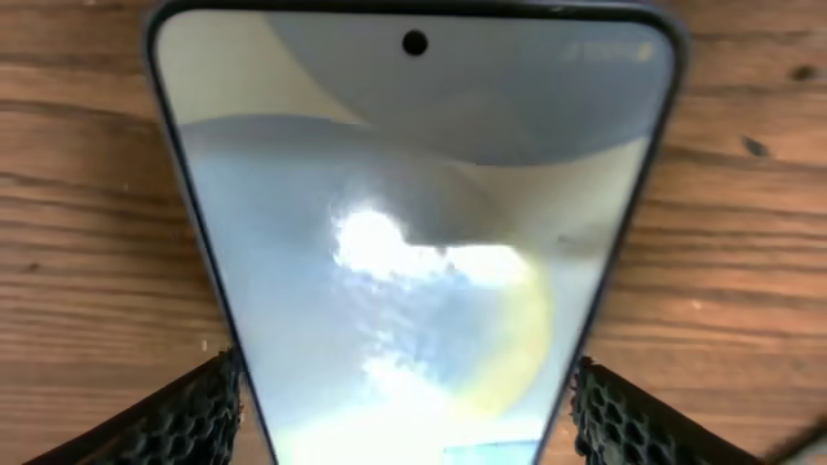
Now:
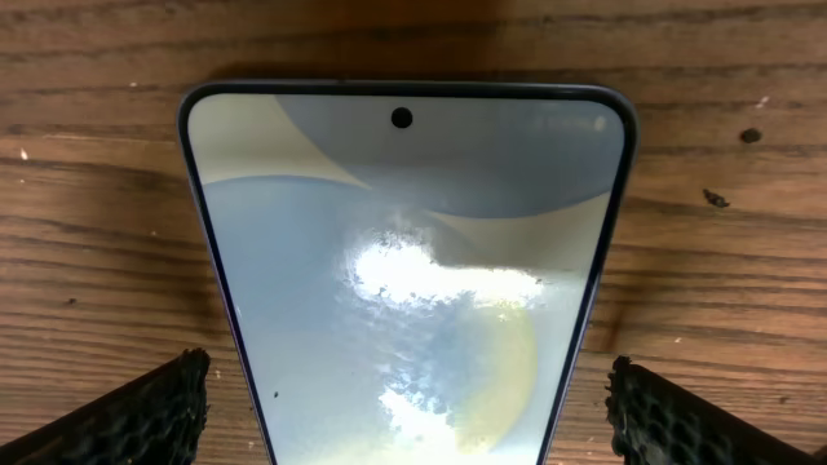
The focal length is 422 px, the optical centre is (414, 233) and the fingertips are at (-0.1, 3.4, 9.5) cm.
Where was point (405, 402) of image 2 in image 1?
[407, 371]
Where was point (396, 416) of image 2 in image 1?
[395, 387]
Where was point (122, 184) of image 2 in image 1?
[83, 127]
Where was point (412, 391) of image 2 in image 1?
[415, 360]
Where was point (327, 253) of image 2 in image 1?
[325, 208]
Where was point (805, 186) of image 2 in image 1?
out of view
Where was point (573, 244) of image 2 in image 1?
[599, 198]
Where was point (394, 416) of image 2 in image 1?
[393, 387]
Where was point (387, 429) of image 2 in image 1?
[384, 399]
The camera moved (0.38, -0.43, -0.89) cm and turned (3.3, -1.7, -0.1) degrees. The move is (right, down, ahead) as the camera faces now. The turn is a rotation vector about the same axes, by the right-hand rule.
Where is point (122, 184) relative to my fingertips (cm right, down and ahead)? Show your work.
Same point in image 1: (83, 127)
Lens distortion: small
With the camera's turn undone = (83, 127) rotated by (-3.3, 1.7, 0.1) degrees = (107, 154)
Disparity in y = 154 − 184 = -30 px
Pixels from centre = 154 − 233 = -79 px
Depth = (focal length × move down − pixels from centre × move ahead) / disparity = (422 × (-0.43) − (-79) × (-0.89)) / (-30) = (-181.46 − 70.31) / (-30) = -251.77 / (-30) = 8.4 cm
Right of the camera = (x − centre x) × depth / focal length = (122 − 414) × 8.4 / 422 = -5.8 cm
Down from the camera = (y − centre y) × depth / focal length = (184 − 233) × 8.4 / 422 = -1.0 cm
From the fingertips = (right, down, depth) − fingertips = (-5.8, -1.0, 8.4) − (-0.1, 3.4, 9.5) = (-5.7, -4.4, -1.1) cm
Between the fingers? no
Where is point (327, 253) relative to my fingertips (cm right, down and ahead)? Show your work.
Same point in image 1: (325, 208)
Lens distortion: small
With the camera's turn undone = (325, 208) rotated by (-3.3, 1.7, 0.1) degrees = (338, 232)
Disparity in y = 232 − 253 = -21 px
Pixels from centre = 232 − 233 = -1 px
Depth = (focal length × move down − pixels from centre × move ahead) / disparity = (422 × (-0.43) − (-1) × (-0.89)) / (-21) = (-181.46 − 0.89) / (-21) = -182.35 / (-21) = 8.7 cm
Right of the camera = (x − centre x) × depth / focal length = (327 − 414) × 8.7 / 422 = -1.8 cm
Down from the camera = (y − centre y) × depth / focal length = (253 − 233) × 8.7 / 422 = 0.4 cm
From the fingertips = (right, down, depth) − fingertips = (-1.8, 0.4, 8.7) − (-0.1, 3.4, 9.5) = (-1.7, -3.0, -0.8) cm
Between the fingers? no
